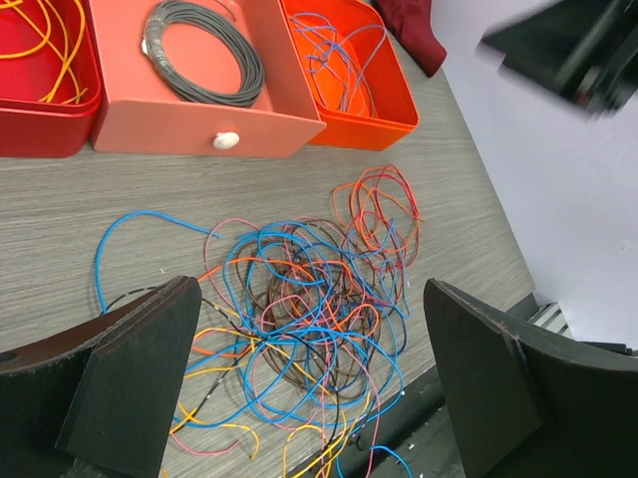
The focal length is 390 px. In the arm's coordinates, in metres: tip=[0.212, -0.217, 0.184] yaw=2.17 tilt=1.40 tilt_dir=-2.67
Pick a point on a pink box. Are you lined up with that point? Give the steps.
Pink box: at (143, 119)
Spot straight below the gripper: (161, 358)
Gap right in the picture: about -0.057 m
Gap up in the picture: about 0.144 m
Picture right, in the arm's axes = (cos(yaw), sin(yaw)) = (cos(2.17), sin(2.17)) = (-0.564, 0.826)
Picture up, in the arm's axes = (-sin(yaw), cos(yaw)) = (-0.826, -0.564)
Move = gap right * picture right + gap up * picture up = -0.057 * (-0.564, 0.826) + 0.144 * (-0.826, -0.564) = (-0.087, -0.128) m
Target = tip + move = (0.212, -0.217) + (-0.087, -0.128) = (0.125, -0.345) m
Distance to move = sqrt((-0.087)^2 + (-0.128)^2) = 0.155 m
Lined up (within 0.02 m)? 0.155 >= 0.02, so no
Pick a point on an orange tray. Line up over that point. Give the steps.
Orange tray: at (360, 129)
Spot straight below the gripper: (161, 358)
Gap right in the picture: about 0.156 m
Gap up in the picture: about 0.259 m
Picture right, in the arm's axes = (cos(yaw), sin(yaw)) = (cos(2.17), sin(2.17)) = (-0.564, 0.826)
Picture up, in the arm's axes = (-sin(yaw), cos(yaw)) = (-0.826, -0.564)
Move = gap right * picture right + gap up * picture up = 0.156 * (-0.564, 0.826) + 0.259 * (-0.826, -0.564) = (-0.302, -0.017) m
Target = tip + move = (0.212, -0.217) + (-0.302, -0.017) = (-0.090, -0.234) m
Distance to move = sqrt((-0.302)^2 + (-0.017)^2) = 0.302 m
Lined up before the move (within 0.02 m)? 0.302 >= 0.02, so no
